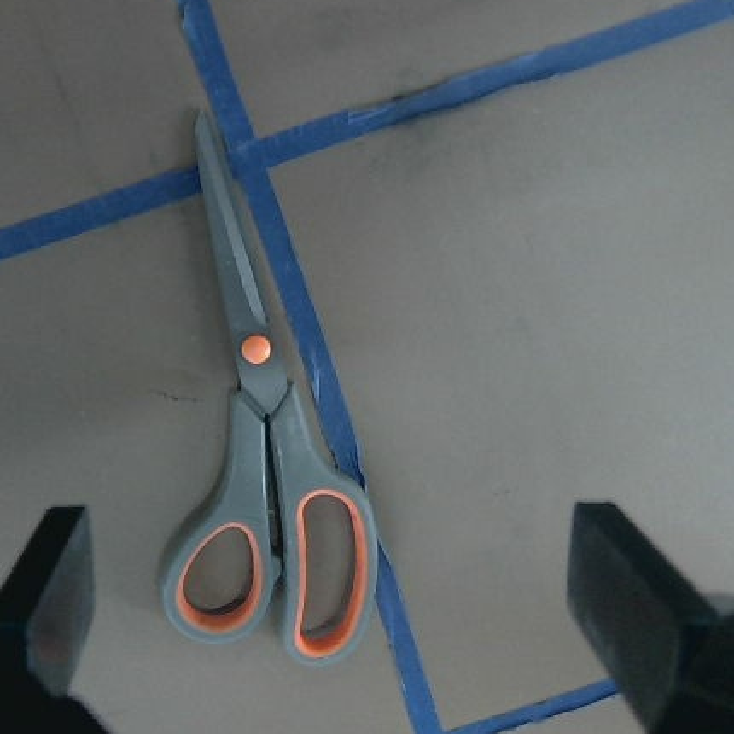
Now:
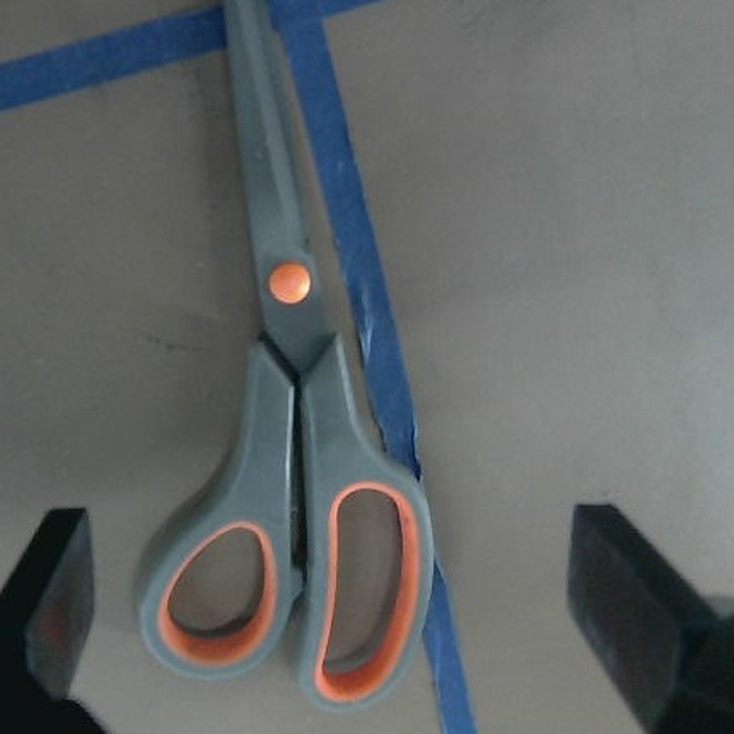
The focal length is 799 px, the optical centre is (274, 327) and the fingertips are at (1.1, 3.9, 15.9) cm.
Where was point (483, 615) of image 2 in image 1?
[423, 590]
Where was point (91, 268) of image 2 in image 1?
[115, 346]
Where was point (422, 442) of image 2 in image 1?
[363, 460]
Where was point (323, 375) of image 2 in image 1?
[285, 413]
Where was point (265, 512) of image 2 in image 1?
[250, 515]
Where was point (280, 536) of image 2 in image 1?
[262, 533]
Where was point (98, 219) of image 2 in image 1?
[119, 312]
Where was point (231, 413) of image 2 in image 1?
[221, 445]
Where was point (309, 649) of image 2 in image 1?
[289, 617]
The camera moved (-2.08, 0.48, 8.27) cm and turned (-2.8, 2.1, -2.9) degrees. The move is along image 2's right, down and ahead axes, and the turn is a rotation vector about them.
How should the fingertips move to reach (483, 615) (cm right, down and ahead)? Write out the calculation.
Same point in image 1: (423, 590)
Lens distortion: small
With the camera's turn undone = (423, 590) rotated by (2.8, -2.1, 2.9) degrees = (379, 552)
Disparity in x = 379 - 483 = -104 px
Pixels from centre = 379 - 274 = 105 px
Depth = (focal length * move right - pixels from centre * move ahead) / disparity = (799 * (-2.08) - 105 * 8.27) / (-104) = (-1661.92 - 868.35) / (-104) = -2530.27 / (-104) = 24.3 cm
Right of the camera = (x - centre x) * depth / focal length = (483 - 274) * 24.3 / 799 = 6.4 cm
Down from the camera = (y - centre y) * depth / focal length = (615 - 327) * 24.3 / 799 = 8.8 cm
Offset = (right, down, depth) - fingertips = (6.4, 8.8, 24.3) - (1.1, 3.9, 15.9) = (5.3, 4.9, 8.4) cm
Between the fingers? no
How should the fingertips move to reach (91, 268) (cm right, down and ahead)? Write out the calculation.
Same point in image 1: (115, 346)
Lens distortion: small
With the camera's turn undone = (115, 346) rotated by (2.8, -2.1, 2.9) degrees = (85, 298)
Disparity in y = 298 - 268 = 30 px
Pixels from centre = 298 - 327 = -29 px
Depth = (focal length * move down - pixels from centre * move ahead) / disparity = (799 * 0.48 - (-29) * 8.27) / 30 = (383.52 - (-239.83)) / 30 = 623.35 / 30 = 20.8 cm
Right of the camera = (x - centre x) * depth / focal length = (91 - 274) * 20.8 / 799 = -4.8 cm
Down from the camera = (y - centre y) * depth / focal length = (268 - 327) * 20.8 / 799 = -1.5 cm
Offset = (right, down, depth) - fingertips = (-4.8, -1.5, 20.8) - (1.1, 3.9, 15.9) = (-5.9, -5.4, 4.9) cm
Between the fingers? no
